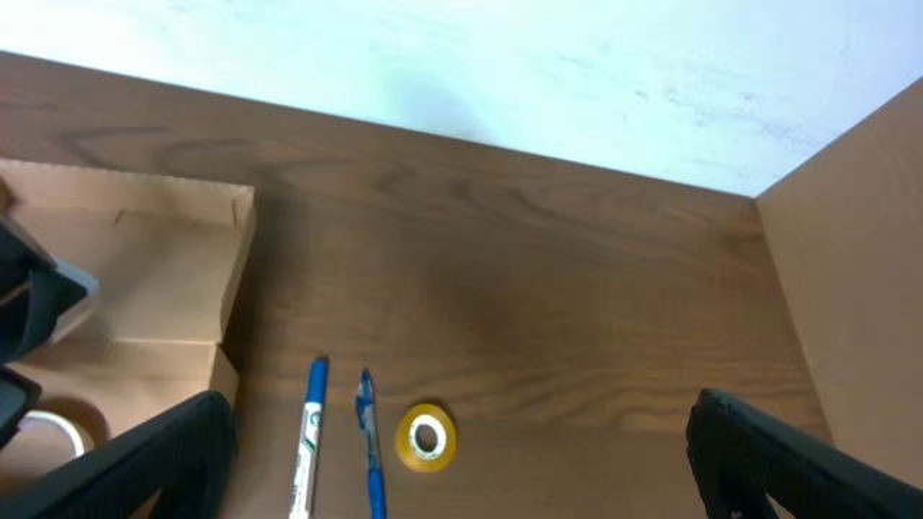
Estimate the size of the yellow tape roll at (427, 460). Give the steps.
Actual span ≈ 5.8 cm
Opposite edges: (426, 404), (426, 472)
Span in the image = 472 − 404 = 68 px
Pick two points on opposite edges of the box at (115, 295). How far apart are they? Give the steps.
Actual span ≈ 20.3 cm
Opposite edges: (102, 416), (129, 174)
Span in the image = √((129 − 102)² + (416 − 174)²) = 244 px
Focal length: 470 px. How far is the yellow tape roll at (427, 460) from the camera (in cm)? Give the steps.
Distance = focal length × actual span ÷ span in the image = 470 × 5.8 ÷ 68 = 40.1 cm
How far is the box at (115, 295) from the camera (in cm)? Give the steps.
Distance = focal length × actual span ÷ span in the image = 470 × 20.3 ÷ 244 = 39.1 cm
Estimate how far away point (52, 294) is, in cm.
26.4
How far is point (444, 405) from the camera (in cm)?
45.5
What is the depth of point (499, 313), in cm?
51.6
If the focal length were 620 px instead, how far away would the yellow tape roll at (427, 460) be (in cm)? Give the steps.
Distance = focal length × actual span ÷ span in the image = 620 × 5.8 ÷ 68 = 52.9 cm
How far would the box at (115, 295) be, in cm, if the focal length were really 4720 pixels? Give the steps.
Distance = focal length × actual span ÷ span in the image = 4720 × 20.3 ÷ 244 = 392.7 cm
